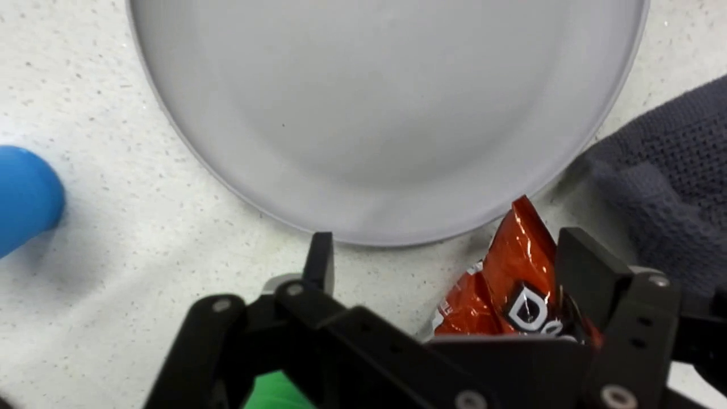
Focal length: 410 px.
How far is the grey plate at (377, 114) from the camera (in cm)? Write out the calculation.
Physical span ≈ 24.0 cm
Opposite edges: (173, 122), (600, 122)
Span in pixels = 600 − 173 = 427 px
Distance from the camera = focal length × physical span ÷ span in pixels = 410 × 24.0 ÷ 427 = 23.0 cm
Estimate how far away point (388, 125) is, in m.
0.24
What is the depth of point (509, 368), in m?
0.09
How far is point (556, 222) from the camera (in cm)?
26.6
